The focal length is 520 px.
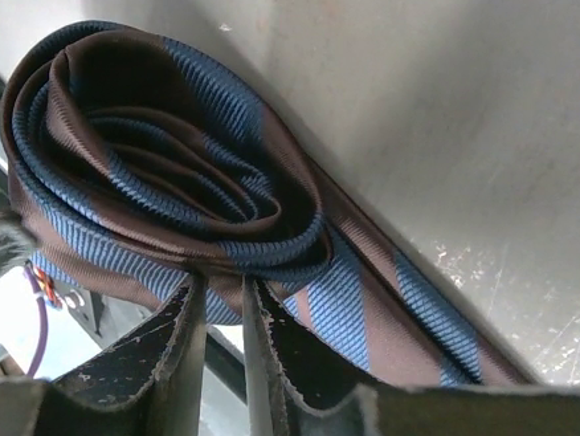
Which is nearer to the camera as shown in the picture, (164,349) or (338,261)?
(164,349)

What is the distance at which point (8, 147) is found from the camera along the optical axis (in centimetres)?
11.6

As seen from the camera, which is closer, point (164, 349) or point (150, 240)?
point (164, 349)

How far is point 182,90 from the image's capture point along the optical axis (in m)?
0.135

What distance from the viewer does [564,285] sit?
0.111 meters

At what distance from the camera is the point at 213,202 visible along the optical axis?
0.131 metres

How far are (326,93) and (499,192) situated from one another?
4.4 cm

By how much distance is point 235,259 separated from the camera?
12.3 cm

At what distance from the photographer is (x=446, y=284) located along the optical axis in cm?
13.1

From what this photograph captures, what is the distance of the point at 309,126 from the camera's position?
0.133 meters

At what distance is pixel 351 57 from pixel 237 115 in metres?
0.034

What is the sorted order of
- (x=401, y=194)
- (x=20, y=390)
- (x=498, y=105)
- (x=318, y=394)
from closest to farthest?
(x=20, y=390)
(x=318, y=394)
(x=498, y=105)
(x=401, y=194)

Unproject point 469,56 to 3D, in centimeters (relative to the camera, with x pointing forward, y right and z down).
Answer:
(9.9, 3.3, -3.0)

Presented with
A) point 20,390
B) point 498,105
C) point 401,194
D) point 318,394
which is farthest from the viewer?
point 401,194

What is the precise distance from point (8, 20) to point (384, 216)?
0.189m

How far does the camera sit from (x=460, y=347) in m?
0.134

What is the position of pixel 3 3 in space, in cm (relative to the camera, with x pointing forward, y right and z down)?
(20.9, -12.3, -9.3)

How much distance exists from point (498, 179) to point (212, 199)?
2.58 inches

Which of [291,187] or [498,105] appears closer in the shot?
[498,105]

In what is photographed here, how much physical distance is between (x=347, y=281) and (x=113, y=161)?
68mm

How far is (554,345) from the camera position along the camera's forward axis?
12.1cm

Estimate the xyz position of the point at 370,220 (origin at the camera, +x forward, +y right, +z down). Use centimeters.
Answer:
(13.7, 2.0, 0.1)
